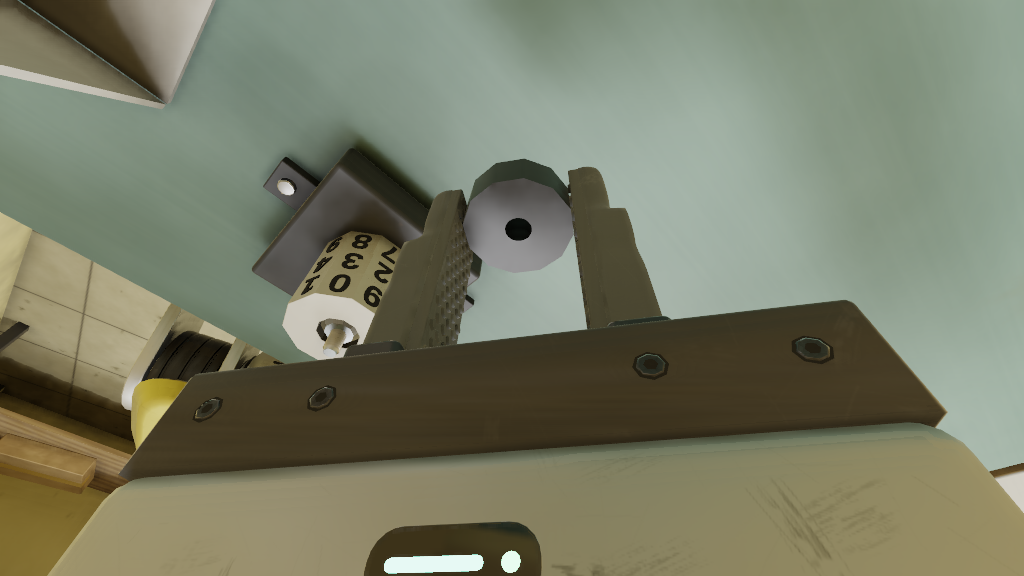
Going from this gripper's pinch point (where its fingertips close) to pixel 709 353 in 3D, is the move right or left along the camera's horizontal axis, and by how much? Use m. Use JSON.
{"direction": "right", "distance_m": 0.025}

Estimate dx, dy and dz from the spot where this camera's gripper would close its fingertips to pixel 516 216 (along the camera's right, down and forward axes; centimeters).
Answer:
(-0.1, 0.7, -1.5)

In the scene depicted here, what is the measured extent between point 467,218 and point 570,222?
3.3 centimetres

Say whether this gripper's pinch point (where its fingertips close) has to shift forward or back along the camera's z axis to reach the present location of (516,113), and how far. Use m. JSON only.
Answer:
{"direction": "forward", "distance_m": 0.067}

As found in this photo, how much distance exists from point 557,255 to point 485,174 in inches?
1.41

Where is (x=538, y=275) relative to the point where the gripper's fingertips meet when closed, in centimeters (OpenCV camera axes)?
(1.5, 2.1, 13.4)

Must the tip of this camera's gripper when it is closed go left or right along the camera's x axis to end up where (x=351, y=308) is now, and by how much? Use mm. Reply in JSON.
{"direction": "left", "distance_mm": 79}

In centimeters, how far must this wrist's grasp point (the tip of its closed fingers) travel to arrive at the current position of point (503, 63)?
9.4

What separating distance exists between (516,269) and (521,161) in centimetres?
3.6

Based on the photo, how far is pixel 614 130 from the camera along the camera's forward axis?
221 mm

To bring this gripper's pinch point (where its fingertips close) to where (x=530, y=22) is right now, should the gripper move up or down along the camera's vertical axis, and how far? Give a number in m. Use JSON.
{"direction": "up", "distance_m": 0.090}

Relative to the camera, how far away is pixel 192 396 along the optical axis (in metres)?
0.074

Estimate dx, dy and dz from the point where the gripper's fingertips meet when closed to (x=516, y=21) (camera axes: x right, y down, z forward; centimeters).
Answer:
(-0.1, -9.1, 4.2)

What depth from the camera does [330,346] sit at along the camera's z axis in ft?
0.667

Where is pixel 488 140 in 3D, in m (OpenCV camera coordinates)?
(-0.013, -0.079, 0.227)

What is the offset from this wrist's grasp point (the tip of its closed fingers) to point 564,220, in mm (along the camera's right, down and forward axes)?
(14, 8, -15)

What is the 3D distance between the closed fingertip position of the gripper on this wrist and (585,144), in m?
0.097

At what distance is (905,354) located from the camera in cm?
31.9

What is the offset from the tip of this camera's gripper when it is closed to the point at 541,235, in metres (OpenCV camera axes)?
(0.007, 0.012, -0.011)

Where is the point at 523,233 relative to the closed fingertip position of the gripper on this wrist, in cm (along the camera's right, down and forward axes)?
(0.1, 1.1, -0.7)
